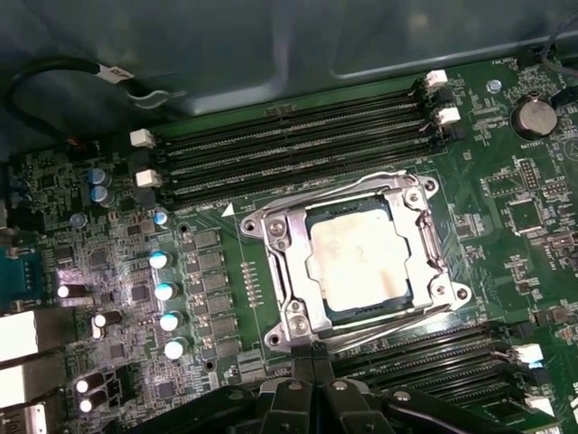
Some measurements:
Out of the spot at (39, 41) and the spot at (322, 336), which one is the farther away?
the spot at (322, 336)
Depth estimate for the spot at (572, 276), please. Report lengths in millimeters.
~179 millimetres
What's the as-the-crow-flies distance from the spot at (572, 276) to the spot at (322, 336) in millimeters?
~130 millimetres
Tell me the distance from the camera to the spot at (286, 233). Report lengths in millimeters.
~174 millimetres
